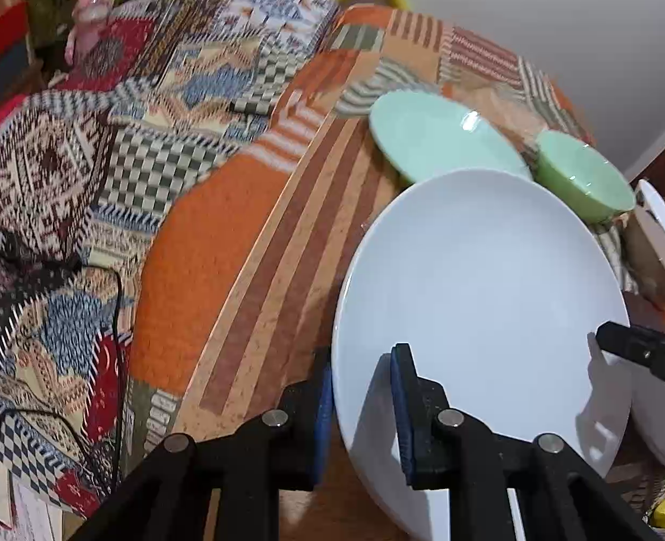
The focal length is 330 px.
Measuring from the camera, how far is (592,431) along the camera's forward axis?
0.417 ft

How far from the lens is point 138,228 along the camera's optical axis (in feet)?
1.125

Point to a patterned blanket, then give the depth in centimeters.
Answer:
(96,165), 33.6 centimeters

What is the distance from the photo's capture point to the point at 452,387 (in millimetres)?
132

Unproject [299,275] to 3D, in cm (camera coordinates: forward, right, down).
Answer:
(20.1, -2.0, 0.3)

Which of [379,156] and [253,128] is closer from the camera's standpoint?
[379,156]

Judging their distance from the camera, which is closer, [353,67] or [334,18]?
[353,67]

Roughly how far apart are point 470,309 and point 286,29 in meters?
0.555

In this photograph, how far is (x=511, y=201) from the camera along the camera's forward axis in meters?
0.158

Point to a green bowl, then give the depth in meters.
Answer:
[580, 173], 0.324 meters

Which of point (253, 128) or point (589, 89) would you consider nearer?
point (253, 128)

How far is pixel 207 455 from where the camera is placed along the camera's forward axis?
0.069 m

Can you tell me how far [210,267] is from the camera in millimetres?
193

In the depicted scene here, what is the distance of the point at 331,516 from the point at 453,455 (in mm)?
94

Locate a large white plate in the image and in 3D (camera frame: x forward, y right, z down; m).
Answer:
(479, 321), at (0.147, 0.070, 0.025)

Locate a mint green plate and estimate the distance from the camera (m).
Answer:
[435,138], 0.304 m

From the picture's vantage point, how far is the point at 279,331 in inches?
7.00

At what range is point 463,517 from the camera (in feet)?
0.149

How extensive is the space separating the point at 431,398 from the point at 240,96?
421 mm

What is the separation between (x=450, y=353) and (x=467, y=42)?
2.464 feet

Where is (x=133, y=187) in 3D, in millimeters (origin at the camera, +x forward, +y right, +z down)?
(337, -242, -98)
